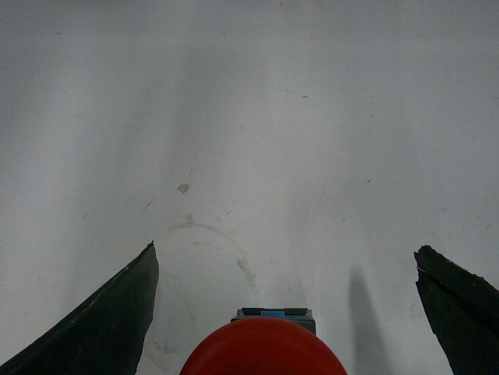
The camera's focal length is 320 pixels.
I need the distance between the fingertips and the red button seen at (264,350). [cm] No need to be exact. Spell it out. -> four centimetres
